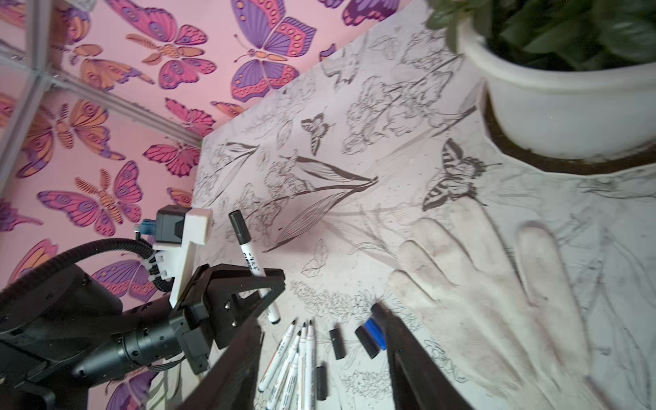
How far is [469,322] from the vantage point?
0.233 metres

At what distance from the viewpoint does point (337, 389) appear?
0.307 meters

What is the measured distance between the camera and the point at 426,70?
33.2 cm

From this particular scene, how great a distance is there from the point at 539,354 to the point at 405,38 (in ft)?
1.330

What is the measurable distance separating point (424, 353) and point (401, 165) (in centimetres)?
27.6

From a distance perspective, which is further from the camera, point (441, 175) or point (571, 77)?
point (441, 175)

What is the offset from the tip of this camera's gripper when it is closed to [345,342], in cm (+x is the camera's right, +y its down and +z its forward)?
(3.1, 12.9, 22.0)

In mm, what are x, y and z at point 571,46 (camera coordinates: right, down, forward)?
(130, -75, 120)

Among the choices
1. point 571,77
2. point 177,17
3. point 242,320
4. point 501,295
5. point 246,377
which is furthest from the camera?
point 177,17

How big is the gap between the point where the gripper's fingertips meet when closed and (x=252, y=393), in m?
0.032

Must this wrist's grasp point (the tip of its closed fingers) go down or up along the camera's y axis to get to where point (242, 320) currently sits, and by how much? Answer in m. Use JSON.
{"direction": "down", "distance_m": 0.071}

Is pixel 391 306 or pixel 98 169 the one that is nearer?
pixel 391 306

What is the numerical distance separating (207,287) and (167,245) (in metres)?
0.055

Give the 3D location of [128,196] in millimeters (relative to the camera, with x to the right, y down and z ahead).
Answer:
(-574, -12, 682)

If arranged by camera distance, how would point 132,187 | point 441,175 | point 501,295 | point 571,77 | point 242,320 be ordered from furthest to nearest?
point 132,187
point 441,175
point 242,320
point 501,295
point 571,77

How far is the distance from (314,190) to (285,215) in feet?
0.265

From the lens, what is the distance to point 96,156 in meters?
0.637

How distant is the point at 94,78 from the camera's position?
1.975 feet

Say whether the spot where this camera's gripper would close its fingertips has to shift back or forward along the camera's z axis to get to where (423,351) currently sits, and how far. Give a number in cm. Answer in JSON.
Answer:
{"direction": "back", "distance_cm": 2.1}

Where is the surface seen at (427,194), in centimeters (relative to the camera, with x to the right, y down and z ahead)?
(13.3, -0.8, 29.2)

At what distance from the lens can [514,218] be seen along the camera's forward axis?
23.3 centimetres

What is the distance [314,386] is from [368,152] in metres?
0.328

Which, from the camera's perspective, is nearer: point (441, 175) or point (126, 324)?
point (126, 324)

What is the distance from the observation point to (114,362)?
0.215m

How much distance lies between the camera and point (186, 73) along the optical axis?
573mm

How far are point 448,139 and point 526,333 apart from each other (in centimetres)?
20.3

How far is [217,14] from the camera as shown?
0.431 meters
